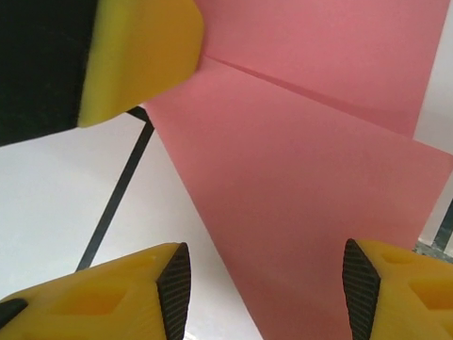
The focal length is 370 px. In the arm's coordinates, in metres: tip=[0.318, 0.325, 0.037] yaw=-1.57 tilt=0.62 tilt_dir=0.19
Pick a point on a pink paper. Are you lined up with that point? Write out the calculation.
Pink paper: pixel (289, 176)
Spot straight below the gripper: (276, 242)
Error right in the picture ≈ 0.005 m
Error up in the picture ≈ 0.021 m
Picture right, in the arm's axes = (cos(yaw), sin(yaw)) = (cos(-1.57), sin(-1.57)) = (0.001, -1.000)
Picture up, in the arm's axes = (-sin(yaw), cos(yaw)) = (1.000, 0.001)
Move = error right × picture right + error up × picture up = 0.005 × (0.001, -1.000) + 0.021 × (1.000, 0.001) = (0.021, -0.005) m
Goal = tip + move = (0.318, 0.325) + (0.021, -0.005) = (0.339, 0.320) m
Distance to move = √(0.021² + (-0.005)²) = 0.022 m
Lined up (within 0.02 m)? 0.022 ≥ 0.02, so no
